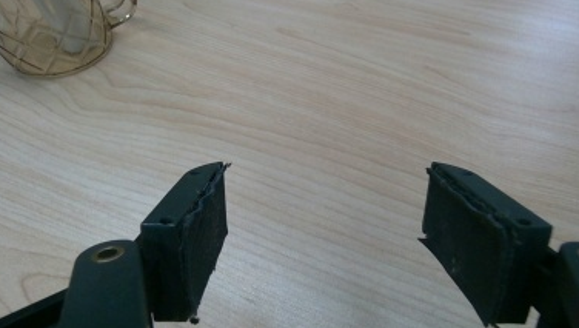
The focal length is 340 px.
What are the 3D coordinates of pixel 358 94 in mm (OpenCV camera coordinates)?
(45, -46, 220)

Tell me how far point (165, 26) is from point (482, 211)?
0.884 ft

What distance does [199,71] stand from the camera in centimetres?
23.5

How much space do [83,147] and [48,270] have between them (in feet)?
0.237

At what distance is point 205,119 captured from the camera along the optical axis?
0.680 feet

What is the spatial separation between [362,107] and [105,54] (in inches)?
7.44

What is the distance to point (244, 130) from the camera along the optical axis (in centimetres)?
20.1

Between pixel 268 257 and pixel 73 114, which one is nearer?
pixel 268 257

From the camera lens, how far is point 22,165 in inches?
7.35

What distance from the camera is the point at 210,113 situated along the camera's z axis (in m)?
0.210

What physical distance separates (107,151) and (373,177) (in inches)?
5.93

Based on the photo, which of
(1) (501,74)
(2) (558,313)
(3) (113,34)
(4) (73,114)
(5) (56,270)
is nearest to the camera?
(2) (558,313)

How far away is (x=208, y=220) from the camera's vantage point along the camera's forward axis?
0.087m

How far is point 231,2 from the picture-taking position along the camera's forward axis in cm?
29.1

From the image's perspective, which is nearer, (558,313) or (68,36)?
(558,313)

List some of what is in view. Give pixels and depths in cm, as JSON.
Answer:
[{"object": "cup", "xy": [50, 25], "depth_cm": 21.2}]

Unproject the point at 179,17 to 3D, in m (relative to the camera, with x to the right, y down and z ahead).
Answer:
(-0.091, -0.121, 0.276)

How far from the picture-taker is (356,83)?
226 mm
